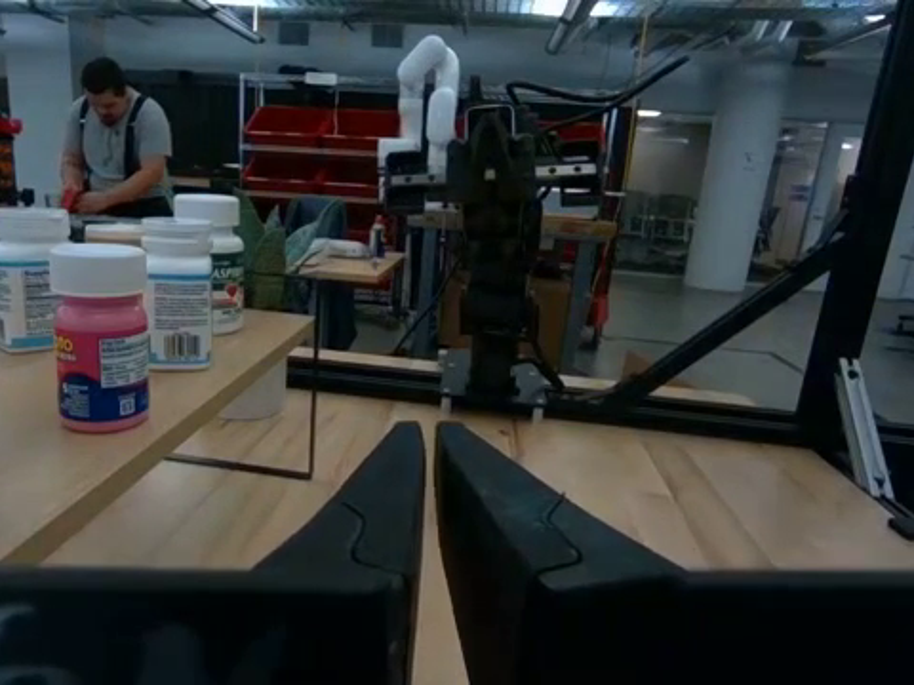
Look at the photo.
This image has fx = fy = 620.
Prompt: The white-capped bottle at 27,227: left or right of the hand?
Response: left

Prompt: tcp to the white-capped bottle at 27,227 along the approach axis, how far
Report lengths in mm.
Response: 262 millimeters

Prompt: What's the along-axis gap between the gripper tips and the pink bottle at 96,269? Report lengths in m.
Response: 0.149 meters

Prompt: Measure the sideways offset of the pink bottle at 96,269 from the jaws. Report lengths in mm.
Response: left: 127 millimeters

